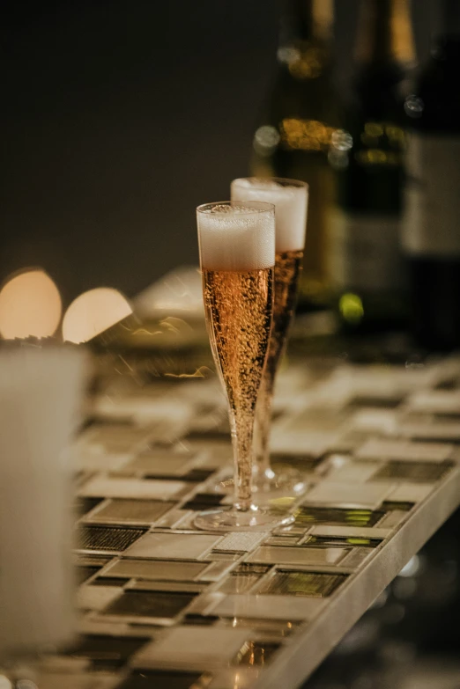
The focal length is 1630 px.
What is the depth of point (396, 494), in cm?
107.3
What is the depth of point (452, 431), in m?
1.216
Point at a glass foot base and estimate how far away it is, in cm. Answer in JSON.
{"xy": [242, 519], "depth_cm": 102.5}
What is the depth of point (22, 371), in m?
0.834
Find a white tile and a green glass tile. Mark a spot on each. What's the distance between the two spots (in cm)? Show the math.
White tile: at (192, 648), depth ≈ 85.1 cm
Green glass tile: at (301, 583), depth ≈ 92.7 cm
Gap across the image ≈ 6.5 cm
Depth gap = 92.7 - 85.1 = 7.6 cm
Total distance = √(gap across the image² + depth gap²) = √(6.5² + 7.6²) = 10.0 cm
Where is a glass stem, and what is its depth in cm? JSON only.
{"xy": [242, 457], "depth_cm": 103.3}
